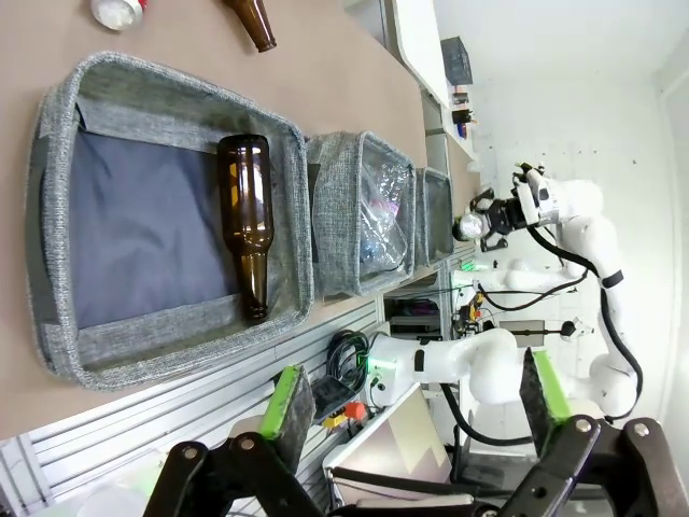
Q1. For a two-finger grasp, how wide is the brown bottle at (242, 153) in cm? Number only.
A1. 5.2

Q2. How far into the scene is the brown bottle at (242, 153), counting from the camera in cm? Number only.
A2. 37.2

